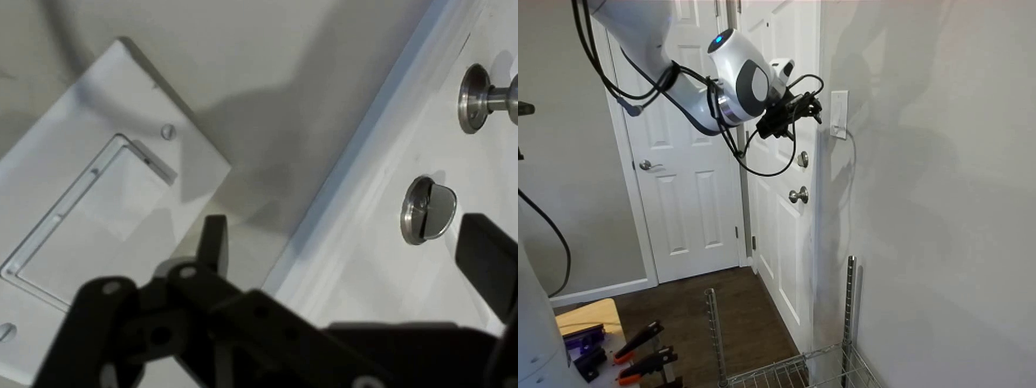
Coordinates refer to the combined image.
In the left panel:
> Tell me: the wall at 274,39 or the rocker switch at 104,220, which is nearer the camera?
The rocker switch
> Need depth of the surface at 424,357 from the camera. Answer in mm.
~88 mm
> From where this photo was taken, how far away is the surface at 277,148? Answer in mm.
~240 mm
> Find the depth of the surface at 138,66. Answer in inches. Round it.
~7 in
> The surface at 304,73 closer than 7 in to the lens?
Nope
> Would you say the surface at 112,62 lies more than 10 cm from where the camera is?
Yep
